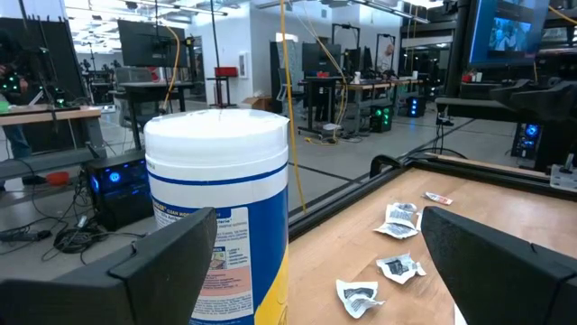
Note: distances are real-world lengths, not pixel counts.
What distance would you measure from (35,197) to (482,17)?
3.007 meters

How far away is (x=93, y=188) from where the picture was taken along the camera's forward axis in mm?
1931

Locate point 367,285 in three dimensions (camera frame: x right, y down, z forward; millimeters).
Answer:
(89, 139, 337)

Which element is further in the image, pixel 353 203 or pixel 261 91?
pixel 261 91

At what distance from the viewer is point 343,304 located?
0.317 meters

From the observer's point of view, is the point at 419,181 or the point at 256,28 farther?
the point at 256,28

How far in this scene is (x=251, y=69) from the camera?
19.296ft

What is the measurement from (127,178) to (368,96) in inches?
163.50

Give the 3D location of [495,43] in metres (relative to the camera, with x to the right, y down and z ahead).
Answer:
(0.738, -0.438, 1.041)

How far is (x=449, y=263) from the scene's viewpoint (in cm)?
9.0

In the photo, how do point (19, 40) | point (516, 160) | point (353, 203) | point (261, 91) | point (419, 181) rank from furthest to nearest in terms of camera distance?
point (261, 91)
point (516, 160)
point (19, 40)
point (419, 181)
point (353, 203)

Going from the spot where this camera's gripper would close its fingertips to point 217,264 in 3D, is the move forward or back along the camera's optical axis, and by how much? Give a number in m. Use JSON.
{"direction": "forward", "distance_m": 0.090}

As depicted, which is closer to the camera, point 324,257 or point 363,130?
point 324,257

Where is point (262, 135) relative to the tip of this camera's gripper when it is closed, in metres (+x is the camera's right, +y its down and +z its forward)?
(-0.028, -0.038, 0.078)

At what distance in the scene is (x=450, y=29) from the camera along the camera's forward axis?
17.006 feet

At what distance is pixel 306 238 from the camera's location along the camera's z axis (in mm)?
444

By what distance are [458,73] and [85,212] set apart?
2423mm

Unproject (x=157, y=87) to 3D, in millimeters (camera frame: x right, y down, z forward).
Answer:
(-1073, -628, 2338)

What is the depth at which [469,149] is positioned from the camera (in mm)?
3642

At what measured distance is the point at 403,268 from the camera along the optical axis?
1.200 feet

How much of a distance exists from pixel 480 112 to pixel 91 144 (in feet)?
7.872

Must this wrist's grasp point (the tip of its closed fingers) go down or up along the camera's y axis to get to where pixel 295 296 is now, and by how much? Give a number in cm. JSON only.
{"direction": "down", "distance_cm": 13.0}

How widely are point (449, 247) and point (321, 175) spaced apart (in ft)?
9.727

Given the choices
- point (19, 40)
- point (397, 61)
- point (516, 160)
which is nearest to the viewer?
point (19, 40)

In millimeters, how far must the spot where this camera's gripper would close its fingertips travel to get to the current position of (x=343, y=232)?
369

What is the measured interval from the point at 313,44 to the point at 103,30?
319.0 centimetres

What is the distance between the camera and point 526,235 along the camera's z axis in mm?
452
